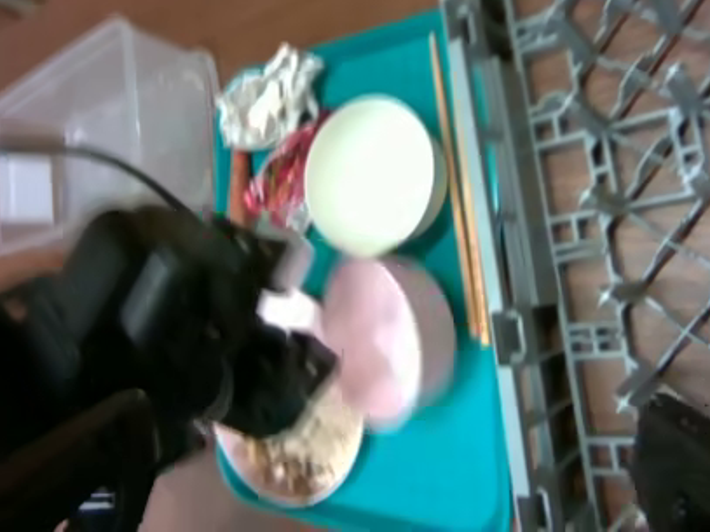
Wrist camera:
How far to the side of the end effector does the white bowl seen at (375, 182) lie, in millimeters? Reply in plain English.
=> Measured left/right from the fingertips, the white bowl seen at (375, 182) sits 15 mm to the left.
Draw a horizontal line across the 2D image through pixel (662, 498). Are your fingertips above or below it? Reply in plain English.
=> The fingertips appear above pixel (662, 498) in the 2D image.
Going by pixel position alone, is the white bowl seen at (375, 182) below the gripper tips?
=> No.
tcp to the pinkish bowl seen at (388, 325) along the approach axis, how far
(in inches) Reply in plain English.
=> The along-axis distance from the fingertips to the pinkish bowl seen at (388, 325) works out to 10 in.
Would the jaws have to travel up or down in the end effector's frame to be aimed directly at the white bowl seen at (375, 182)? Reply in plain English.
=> In the tool frame, the vertical direction toward the white bowl seen at (375, 182) is down.
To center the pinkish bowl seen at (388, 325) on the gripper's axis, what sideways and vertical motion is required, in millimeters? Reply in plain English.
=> To center the pinkish bowl seen at (388, 325) on the tool axis, the gripper moves 5 mm to the left and 167 mm down.
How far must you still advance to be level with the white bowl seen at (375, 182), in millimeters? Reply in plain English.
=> The fingertips would draw even with the white bowl seen at (375, 182) after a forward move of 326 mm.
